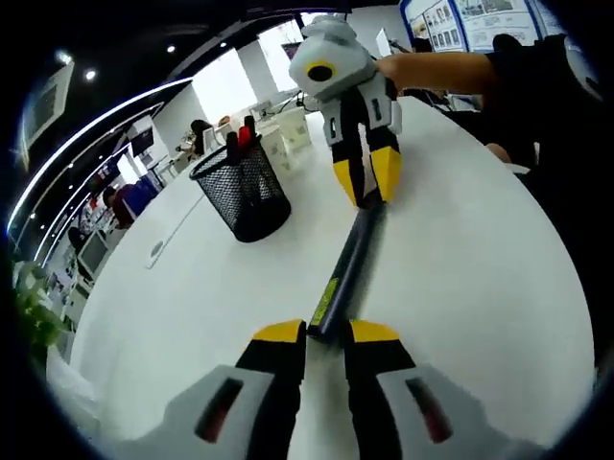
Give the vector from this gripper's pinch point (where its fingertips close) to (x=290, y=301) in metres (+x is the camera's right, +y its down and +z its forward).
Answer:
(-0.021, 0.003, 0.027)

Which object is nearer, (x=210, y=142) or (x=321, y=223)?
(x=321, y=223)

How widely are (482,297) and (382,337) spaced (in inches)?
3.34

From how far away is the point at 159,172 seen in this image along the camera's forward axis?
99.45 inches

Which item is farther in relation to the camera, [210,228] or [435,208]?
[210,228]

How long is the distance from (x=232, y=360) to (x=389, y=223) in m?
0.18

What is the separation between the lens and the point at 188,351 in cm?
13.4

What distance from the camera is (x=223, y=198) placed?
17.8 centimetres

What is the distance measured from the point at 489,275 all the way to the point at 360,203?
137 mm

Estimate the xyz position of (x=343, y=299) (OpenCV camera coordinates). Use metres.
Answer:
(0.015, 0.043, 0.126)

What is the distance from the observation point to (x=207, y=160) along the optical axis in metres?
0.20

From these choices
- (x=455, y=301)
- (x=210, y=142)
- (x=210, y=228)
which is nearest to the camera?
(x=455, y=301)

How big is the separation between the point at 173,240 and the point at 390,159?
0.37 m

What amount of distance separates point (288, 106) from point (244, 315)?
221.7 cm

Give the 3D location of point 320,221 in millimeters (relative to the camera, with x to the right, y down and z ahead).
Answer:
(0, -11, 208)

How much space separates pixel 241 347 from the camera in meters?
0.13

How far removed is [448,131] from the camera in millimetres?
290

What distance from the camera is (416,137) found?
297 millimetres

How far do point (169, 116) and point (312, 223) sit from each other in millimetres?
5889

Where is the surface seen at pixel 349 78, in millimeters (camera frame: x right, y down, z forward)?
(28, -148, 150)

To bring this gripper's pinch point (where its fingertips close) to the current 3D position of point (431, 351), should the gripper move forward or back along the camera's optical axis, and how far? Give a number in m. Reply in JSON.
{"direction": "back", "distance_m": 0.031}

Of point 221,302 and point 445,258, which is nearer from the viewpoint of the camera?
point 445,258

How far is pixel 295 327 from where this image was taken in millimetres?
97

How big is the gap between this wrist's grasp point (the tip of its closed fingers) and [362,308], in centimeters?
3.2

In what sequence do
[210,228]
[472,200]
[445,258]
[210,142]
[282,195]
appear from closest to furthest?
[445,258] < [472,200] < [282,195] < [210,228] < [210,142]

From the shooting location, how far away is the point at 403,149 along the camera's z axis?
0.901 feet

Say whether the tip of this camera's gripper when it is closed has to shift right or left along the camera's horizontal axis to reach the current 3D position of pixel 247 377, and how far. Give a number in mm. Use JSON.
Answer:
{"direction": "left", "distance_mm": 23}
